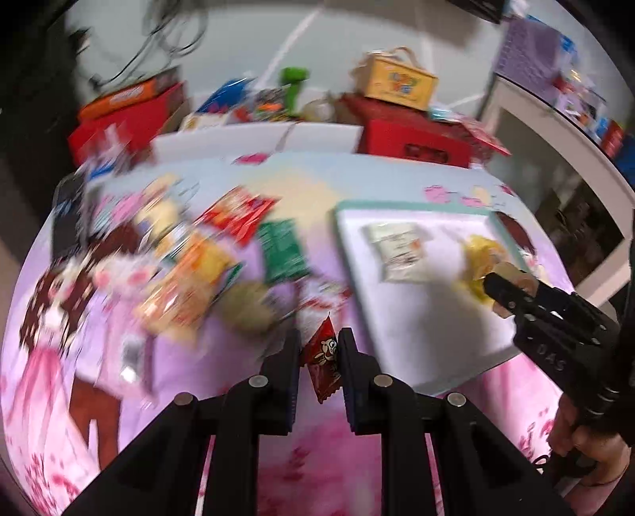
Quick check: width of the green packet at column 285, row 264?
(1) 0.074 metres (2) 0.037 metres
2
Depth comparison between the small red foil snack packet at column 318, row 355 and the green packet at column 285, row 264: which is farther?
(1) the small red foil snack packet (2) the green packet
2
